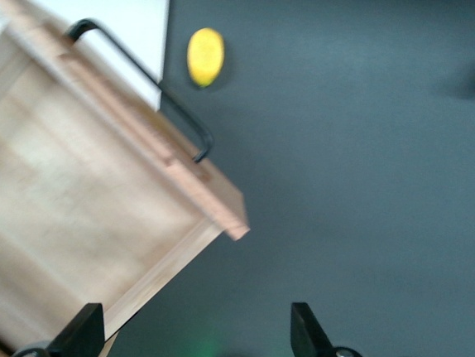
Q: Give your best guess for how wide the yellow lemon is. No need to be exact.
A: 6 cm.
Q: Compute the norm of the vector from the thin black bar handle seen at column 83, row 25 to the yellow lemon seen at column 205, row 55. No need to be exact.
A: 22 cm.
